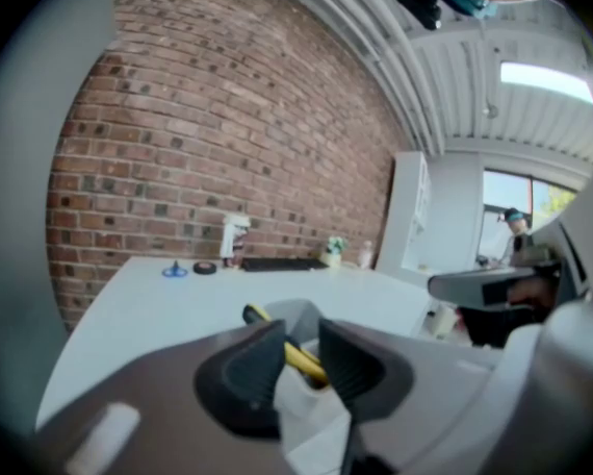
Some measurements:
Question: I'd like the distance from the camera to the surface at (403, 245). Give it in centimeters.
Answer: 125.5 centimeters

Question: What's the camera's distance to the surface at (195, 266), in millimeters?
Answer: 419 millimeters

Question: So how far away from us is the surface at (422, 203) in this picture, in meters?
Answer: 1.382 meters

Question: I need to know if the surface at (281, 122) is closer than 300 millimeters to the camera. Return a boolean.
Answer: false

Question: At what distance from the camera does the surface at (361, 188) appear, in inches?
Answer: 43.7 inches

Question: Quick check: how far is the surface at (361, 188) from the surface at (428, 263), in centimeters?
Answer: 182.6 centimeters

